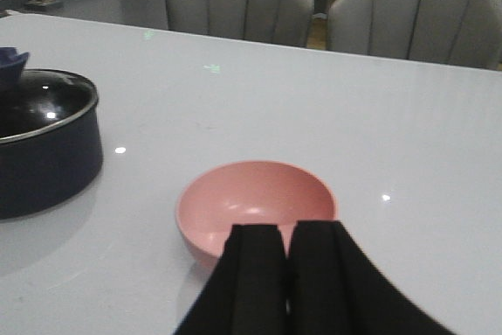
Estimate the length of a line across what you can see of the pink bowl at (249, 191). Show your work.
Physical size ≈ 14.0 cm
Opposite edges: (178, 224), (329, 191)
Size in the image = √((329 − 178)² + (224 − 191)²) = 155 px
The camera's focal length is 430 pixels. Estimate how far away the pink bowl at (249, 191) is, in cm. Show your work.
Distance = focal length × physical size / size in the image = 430 × 14.0 / 155 = 38.8 cm
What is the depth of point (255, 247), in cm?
10.6
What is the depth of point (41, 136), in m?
0.390
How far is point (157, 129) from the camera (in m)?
0.587
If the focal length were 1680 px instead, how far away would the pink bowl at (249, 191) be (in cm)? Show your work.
Distance = focal length × physical size / size in the image = 1680 × 14.0 / 155 = 151.7 cm
